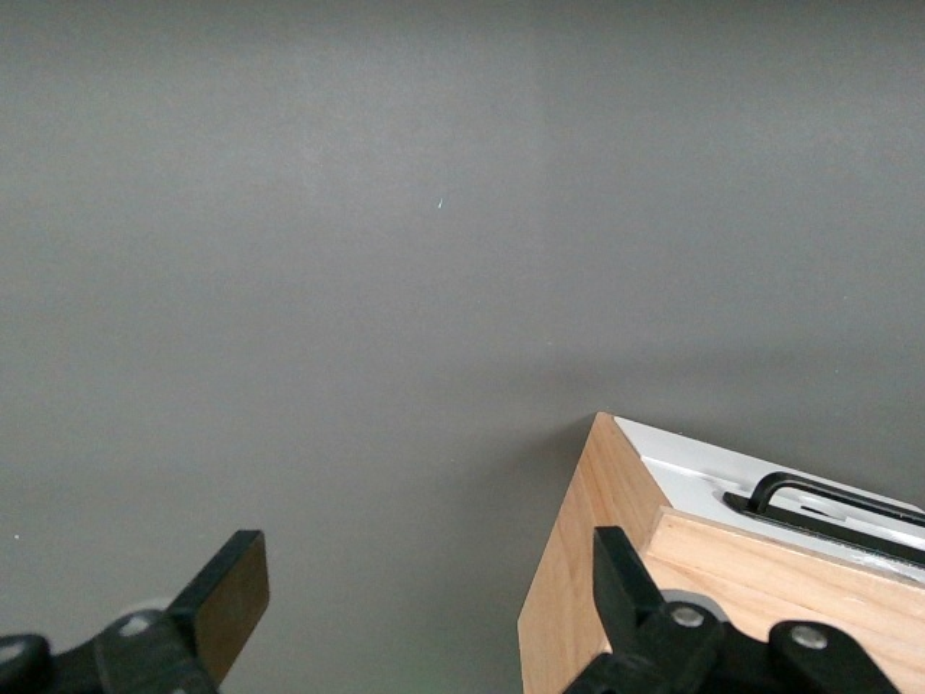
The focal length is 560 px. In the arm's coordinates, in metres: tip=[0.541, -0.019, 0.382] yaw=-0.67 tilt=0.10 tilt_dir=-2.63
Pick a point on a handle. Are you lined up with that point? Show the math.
Handle: pixel (772, 483)
Going straight down, the gripper lands at: (471, 344)
Gap right in the image: about 0.220 m
Gap up in the image: about -0.077 m
Image right, in the arm's axes = (cos(yaw), sin(yaw)) = (cos(-0.67), sin(-0.67)) = (0.784, -0.621)
Image up, in the arm's axes = (-sin(yaw), cos(yaw)) = (0.621, 0.784)
Move = gap right * image right + gap up * image up = 0.220 * (0.784, -0.621) + (-0.077) * (0.621, 0.784) = (0.125, -0.197) m
Goal = tip + move = (0.541, -0.019) + (0.125, -0.197) = (0.666, -0.216) m
Distance to move = sqrt(0.125^2 + (-0.197)^2) = 0.233 m
Lined up (within 0.02 m)? 0.233 >= 0.02, so no
